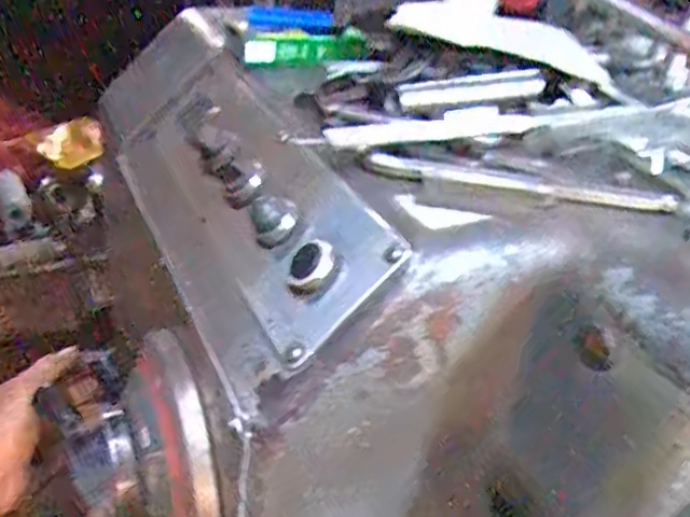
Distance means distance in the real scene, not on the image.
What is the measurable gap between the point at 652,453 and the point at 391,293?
144 mm

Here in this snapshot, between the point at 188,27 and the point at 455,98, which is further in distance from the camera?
the point at 188,27

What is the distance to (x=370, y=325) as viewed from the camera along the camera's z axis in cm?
33.2

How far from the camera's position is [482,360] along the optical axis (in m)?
0.38

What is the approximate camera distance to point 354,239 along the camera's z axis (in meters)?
0.35

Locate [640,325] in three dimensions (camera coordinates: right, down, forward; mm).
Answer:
(139, 32, 330)

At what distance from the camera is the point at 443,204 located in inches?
14.40

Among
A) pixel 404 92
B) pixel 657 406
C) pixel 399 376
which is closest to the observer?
pixel 657 406

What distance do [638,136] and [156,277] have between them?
1.178 ft

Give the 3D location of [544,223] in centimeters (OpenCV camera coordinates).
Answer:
(10.6, -1.9, 37.3)

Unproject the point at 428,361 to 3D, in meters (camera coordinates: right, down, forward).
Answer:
(0.043, 0.053, 0.362)

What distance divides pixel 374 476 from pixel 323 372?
92 millimetres

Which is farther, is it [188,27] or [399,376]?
[188,27]

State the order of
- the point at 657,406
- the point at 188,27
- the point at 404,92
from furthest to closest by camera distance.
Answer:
1. the point at 188,27
2. the point at 404,92
3. the point at 657,406

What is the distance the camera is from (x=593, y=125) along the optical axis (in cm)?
43.7

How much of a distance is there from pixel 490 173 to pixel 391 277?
0.10 m

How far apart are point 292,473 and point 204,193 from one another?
0.647 feet

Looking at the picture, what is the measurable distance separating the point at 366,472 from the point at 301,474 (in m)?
0.04

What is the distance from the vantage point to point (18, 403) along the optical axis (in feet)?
1.66

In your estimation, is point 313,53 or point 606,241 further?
point 313,53

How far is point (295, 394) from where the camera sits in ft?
1.10

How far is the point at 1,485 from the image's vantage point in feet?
1.57

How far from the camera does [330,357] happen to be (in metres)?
0.34
